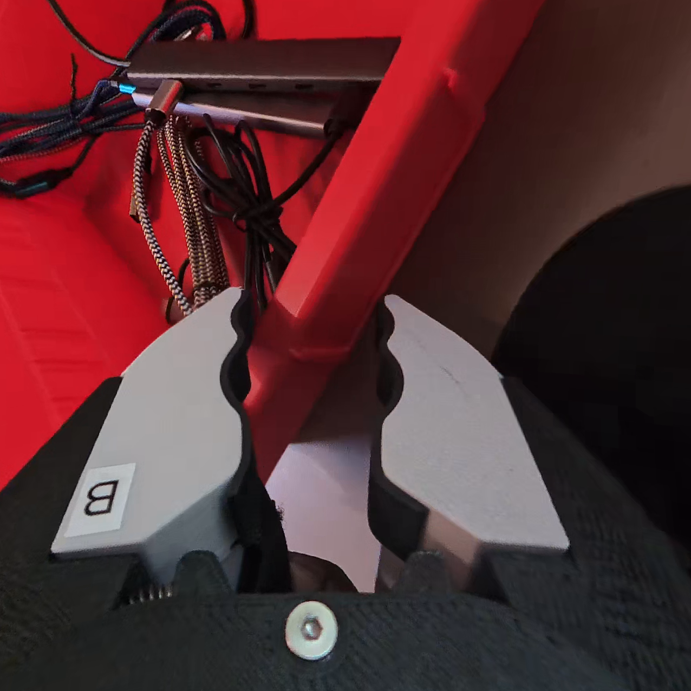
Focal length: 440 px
For the spot at column 216, row 535 versus the spot at column 428, row 342, the deeper object is the spot at column 428, row 342.
With the spot at column 685, row 562 set to zero depth, the spot at column 610, row 61 sits at 3.3 centimeters.
The z-distance from the camera to the spot at column 494, row 174 is 14.2 centimeters.
Judging by eye, the spot at column 126, row 516 is 6.7 centimeters from the camera.
In camera coordinates, the spot at column 477, row 199 has a depth of 14.4 centimeters.
